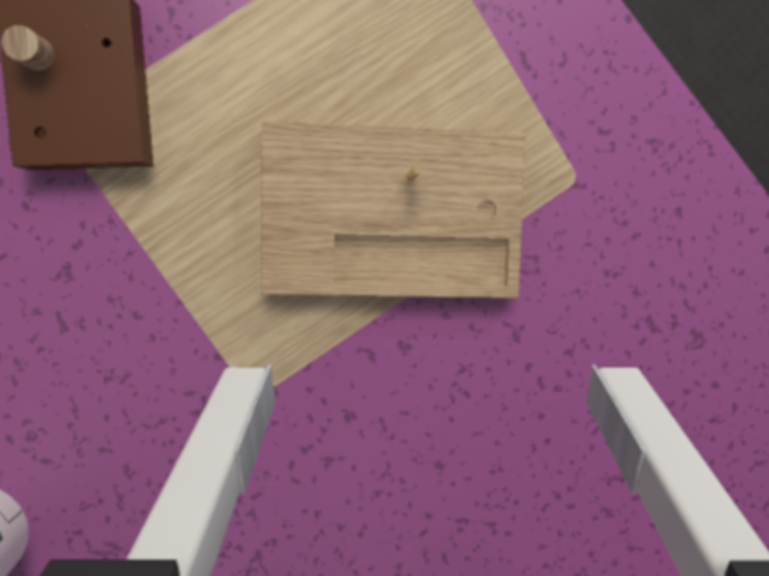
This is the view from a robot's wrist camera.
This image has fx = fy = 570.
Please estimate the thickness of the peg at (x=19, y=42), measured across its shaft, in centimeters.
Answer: Approx. 2.0 cm
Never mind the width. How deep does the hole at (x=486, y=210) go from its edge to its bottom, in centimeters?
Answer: Approx. 0.3 cm
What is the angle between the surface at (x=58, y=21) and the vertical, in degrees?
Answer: Approx. 90 degrees
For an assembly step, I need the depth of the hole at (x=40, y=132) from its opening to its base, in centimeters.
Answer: Approx. 0.4 cm
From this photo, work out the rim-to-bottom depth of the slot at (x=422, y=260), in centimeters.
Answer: Approx. 0.6 cm
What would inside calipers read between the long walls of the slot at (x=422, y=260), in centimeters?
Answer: Approx. 3.4 cm
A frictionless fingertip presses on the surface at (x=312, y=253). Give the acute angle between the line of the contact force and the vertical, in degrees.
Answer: Approx. 0 degrees
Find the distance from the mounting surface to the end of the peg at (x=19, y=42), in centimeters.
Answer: Approx. 2.0 cm
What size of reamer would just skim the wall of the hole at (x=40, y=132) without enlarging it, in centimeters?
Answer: Approx. 0.8 cm
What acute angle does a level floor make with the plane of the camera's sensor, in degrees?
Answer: Approx. 6 degrees
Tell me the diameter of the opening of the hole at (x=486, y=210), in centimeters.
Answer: Approx. 1.5 cm
